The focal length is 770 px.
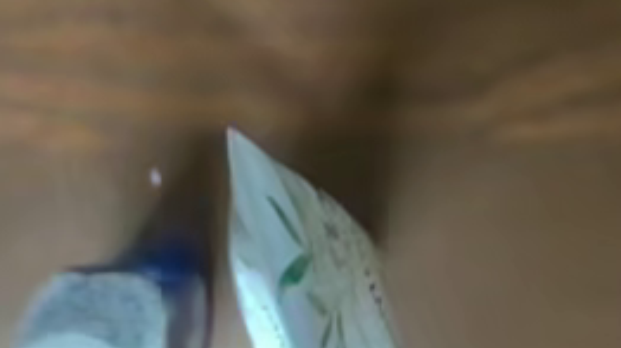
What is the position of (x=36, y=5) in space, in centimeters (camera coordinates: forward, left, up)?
(31.7, 11.4, 7.0)

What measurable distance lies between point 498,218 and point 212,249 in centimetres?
11.7

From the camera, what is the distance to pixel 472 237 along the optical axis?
0.31 metres

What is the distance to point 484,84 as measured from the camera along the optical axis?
12.41 inches

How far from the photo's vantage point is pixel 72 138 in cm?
31.5

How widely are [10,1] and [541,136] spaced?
22.6 centimetres

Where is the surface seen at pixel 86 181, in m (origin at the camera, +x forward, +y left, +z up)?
(0.314, 0.092, -0.003)

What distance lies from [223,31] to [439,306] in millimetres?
143

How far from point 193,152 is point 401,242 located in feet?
0.30

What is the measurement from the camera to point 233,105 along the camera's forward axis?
315 mm

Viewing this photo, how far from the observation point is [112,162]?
0.32 meters

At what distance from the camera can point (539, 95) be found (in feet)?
1.03

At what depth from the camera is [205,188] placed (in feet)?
1.03

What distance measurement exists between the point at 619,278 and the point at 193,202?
0.18m

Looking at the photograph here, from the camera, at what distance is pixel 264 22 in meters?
0.32

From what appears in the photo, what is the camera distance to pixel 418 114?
315 millimetres

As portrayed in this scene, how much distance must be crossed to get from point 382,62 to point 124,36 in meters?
0.11

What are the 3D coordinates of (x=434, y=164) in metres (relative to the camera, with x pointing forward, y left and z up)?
(0.314, -0.051, 0.004)
